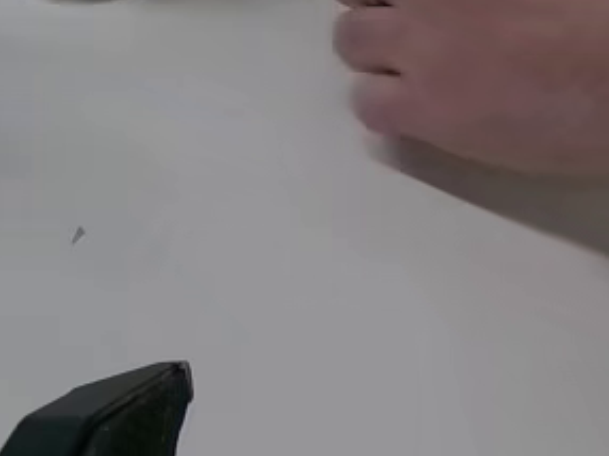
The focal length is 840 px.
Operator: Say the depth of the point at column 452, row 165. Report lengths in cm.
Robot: It's roughly 28.5 centimetres from the lens.
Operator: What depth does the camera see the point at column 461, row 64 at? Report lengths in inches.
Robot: Looks like 9.4 inches.
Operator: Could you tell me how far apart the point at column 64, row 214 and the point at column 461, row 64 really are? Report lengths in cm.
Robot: approx 13.3 centimetres
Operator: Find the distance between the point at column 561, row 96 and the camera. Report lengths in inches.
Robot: Close to 8.5 inches.
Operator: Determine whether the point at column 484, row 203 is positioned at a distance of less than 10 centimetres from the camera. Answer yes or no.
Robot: No
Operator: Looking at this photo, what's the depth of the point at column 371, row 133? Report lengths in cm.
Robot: About 29.7 centimetres.
